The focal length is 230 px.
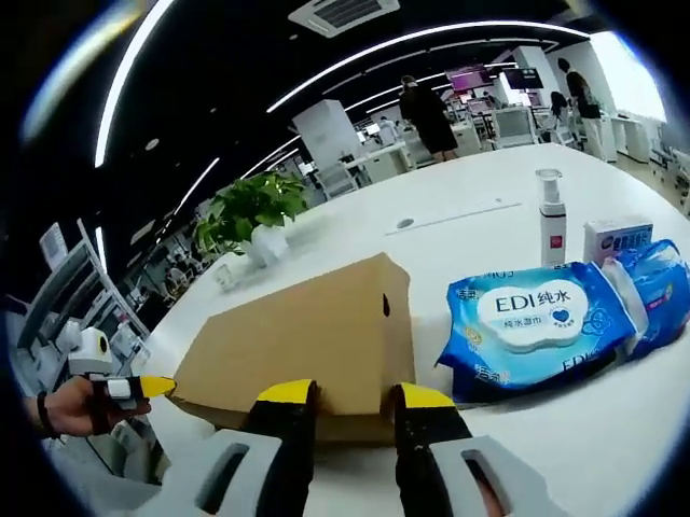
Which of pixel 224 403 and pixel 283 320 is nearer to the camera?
pixel 224 403

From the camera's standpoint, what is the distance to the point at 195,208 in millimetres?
5043

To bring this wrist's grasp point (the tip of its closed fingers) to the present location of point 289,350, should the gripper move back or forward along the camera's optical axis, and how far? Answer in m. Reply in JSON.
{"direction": "forward", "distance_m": 0.023}

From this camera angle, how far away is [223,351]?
0.630 feet

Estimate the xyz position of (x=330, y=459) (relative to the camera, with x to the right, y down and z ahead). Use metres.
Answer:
(-0.022, 0.165, 0.156)

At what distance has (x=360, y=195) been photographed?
37.56 inches

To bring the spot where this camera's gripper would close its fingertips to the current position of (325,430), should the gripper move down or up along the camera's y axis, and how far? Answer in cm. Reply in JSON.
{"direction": "down", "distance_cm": 3.7}

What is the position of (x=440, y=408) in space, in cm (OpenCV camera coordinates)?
(3.5, 5.5, 7.9)

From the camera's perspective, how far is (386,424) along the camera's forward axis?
9.7 cm

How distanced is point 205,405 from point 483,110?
365.7 cm

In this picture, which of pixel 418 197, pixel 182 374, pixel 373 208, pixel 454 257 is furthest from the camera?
pixel 373 208

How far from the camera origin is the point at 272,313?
20.0 cm

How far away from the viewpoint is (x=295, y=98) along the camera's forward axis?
12.043 ft

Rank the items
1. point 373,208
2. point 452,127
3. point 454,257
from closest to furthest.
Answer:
point 454,257
point 373,208
point 452,127

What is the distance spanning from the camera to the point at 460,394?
0.16 meters

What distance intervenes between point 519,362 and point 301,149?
20.772 feet

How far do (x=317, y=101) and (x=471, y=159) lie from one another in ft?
17.64

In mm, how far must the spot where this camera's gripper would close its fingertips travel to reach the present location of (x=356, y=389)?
25

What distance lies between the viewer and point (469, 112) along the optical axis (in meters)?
2.23

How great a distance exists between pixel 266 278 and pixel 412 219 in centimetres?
42.4

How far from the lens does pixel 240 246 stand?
678 mm

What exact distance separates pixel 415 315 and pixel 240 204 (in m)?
0.57

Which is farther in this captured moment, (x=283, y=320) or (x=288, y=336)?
(x=283, y=320)

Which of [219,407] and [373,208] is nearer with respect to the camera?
[219,407]

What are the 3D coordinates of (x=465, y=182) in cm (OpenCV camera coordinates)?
(30.8, -26.4, 55.0)

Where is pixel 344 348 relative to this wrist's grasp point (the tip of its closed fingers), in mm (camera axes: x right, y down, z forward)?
(-18, -12, 4)

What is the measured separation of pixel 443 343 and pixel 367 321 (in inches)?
4.52
